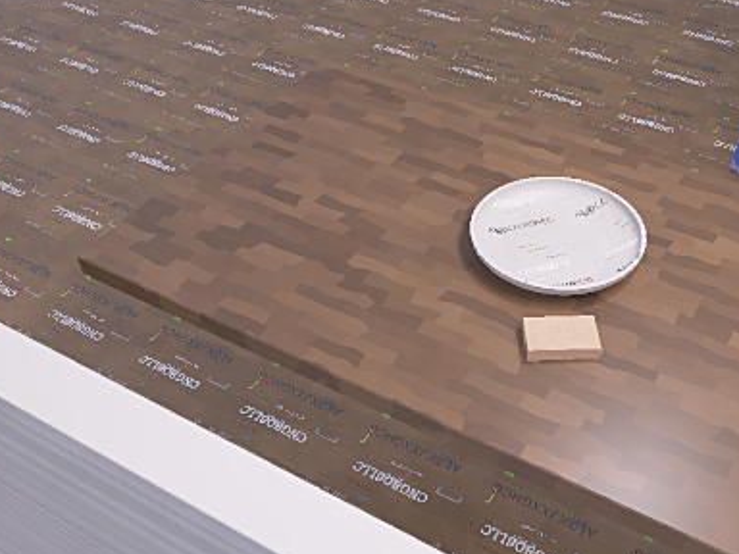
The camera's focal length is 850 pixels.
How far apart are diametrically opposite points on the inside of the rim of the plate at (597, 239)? Approx. 8 inches.
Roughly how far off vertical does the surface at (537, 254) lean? Approx. 90°.
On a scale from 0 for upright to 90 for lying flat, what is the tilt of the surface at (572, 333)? Approx. 90°.
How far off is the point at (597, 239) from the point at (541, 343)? Approx. 8 inches.
